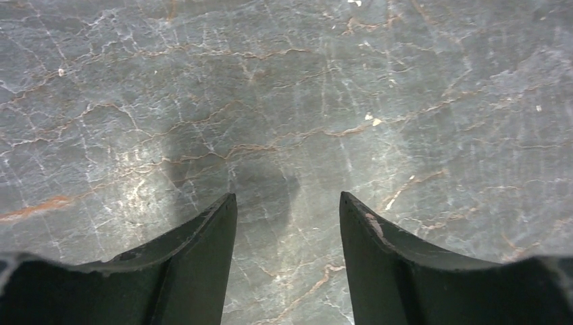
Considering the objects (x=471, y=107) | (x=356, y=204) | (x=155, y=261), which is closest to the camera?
(x=155, y=261)

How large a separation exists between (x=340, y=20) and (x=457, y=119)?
0.382 feet

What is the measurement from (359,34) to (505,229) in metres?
0.201

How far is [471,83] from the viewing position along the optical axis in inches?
8.80

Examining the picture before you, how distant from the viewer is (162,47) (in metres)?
0.156

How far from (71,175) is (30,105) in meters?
0.038

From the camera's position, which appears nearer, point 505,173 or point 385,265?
point 385,265

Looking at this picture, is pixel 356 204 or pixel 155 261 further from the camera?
pixel 356 204

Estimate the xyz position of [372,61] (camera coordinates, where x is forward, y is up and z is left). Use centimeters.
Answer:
(19.6, 6.9, -5.5)

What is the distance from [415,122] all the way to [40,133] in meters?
0.223

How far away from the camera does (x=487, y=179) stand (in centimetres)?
23.4

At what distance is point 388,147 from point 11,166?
0.212m

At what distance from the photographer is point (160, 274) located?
0.062 m

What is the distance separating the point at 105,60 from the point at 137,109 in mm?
28

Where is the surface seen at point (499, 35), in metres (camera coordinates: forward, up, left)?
(0.230, 0.102, -0.166)

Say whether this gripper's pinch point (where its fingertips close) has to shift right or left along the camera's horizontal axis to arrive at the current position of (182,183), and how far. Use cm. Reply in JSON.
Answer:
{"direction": "left", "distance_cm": 5.9}

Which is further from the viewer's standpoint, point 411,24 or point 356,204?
point 411,24

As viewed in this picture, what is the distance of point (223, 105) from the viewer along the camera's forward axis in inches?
6.60

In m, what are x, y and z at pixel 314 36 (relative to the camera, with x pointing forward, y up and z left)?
(0.182, 0.079, -0.015)

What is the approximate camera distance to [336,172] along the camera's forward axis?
19.2 centimetres

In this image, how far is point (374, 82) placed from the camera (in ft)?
0.647

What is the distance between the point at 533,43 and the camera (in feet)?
0.793

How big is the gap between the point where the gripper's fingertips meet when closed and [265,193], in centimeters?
3.2

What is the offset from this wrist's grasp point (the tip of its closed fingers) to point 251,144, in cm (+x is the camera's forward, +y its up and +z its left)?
(2.4, 3.0, 2.2)

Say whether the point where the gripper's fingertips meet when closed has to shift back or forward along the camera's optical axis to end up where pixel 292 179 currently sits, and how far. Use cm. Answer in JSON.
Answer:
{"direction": "forward", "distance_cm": 3.4}

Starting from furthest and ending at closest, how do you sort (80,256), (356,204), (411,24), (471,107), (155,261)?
(471,107)
(411,24)
(80,256)
(356,204)
(155,261)

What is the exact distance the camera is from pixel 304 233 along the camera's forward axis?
0.187 metres
